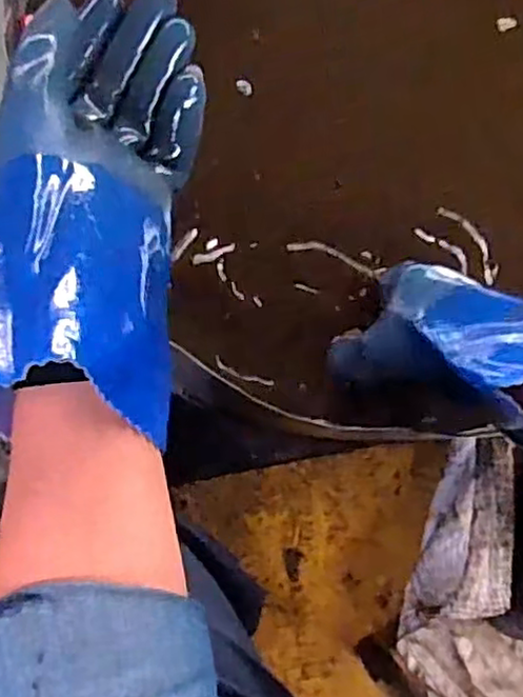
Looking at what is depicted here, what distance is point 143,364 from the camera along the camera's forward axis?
12.29 inches

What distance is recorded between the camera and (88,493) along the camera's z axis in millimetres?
283

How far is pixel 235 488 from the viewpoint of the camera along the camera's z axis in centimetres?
82.9

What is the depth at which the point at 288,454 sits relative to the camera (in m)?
0.840

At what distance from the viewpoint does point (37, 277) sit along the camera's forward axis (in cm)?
27.5

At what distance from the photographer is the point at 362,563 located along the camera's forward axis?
83.9 centimetres

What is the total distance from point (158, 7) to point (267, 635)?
664 millimetres

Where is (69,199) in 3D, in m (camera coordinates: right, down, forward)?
(-0.081, -0.062, 0.297)

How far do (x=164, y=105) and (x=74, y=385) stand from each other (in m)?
0.172

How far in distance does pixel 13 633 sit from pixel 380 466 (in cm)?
63.0

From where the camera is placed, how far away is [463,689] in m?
0.803

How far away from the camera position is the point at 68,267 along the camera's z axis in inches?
10.91

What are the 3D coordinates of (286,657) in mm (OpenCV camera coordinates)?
(26, 352, 811)

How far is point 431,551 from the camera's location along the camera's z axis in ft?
2.638

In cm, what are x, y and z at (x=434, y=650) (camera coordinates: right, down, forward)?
(18.7, 33.4, 80.7)

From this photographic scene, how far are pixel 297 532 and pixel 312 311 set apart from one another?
1.240 feet
